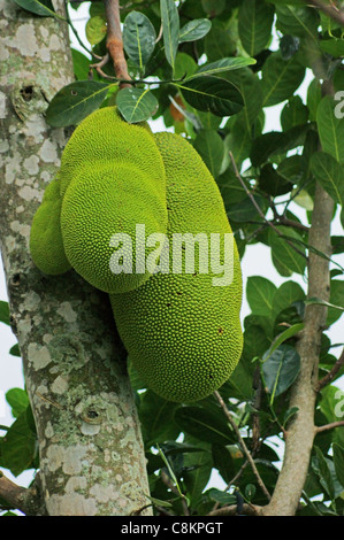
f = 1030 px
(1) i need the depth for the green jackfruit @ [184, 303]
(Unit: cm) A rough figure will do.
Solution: 158 cm
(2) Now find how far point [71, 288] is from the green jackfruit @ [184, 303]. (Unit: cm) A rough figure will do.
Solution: 20 cm
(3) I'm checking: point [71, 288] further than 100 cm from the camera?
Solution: yes
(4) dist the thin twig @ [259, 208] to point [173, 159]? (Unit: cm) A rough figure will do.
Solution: 48 cm
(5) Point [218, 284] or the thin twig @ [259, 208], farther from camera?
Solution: the thin twig @ [259, 208]
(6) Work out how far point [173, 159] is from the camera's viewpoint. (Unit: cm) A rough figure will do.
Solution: 168 cm
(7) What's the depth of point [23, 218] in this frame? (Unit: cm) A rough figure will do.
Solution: 170 cm
